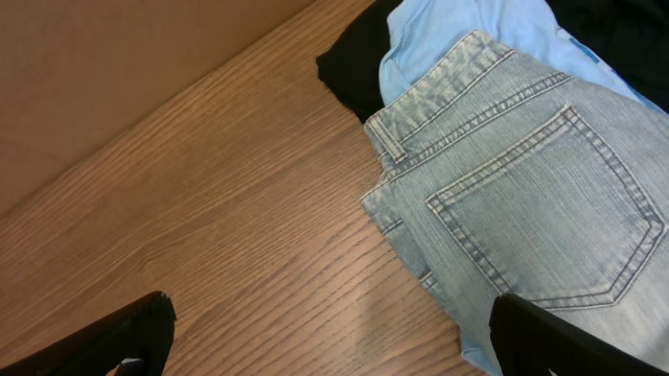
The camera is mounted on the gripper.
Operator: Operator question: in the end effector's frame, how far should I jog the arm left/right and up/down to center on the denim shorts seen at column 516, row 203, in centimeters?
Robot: Move the gripper 13.9 cm to the right and 4.6 cm down.
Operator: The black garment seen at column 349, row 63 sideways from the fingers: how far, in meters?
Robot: Roughly 0.016 m to the right.
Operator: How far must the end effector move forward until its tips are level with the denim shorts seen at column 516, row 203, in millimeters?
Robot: Looks like 157 mm.
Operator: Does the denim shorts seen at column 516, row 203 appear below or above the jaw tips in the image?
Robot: In the image, the denim shorts seen at column 516, row 203 is above the jaw tips.
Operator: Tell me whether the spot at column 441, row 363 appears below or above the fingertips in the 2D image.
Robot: The spot at column 441, row 363 appears below the fingertips in the 2D image.
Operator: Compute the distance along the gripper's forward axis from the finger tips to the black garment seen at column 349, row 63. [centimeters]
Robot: 29.1 cm more.
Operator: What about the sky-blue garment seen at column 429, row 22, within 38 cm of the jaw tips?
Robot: Yes.
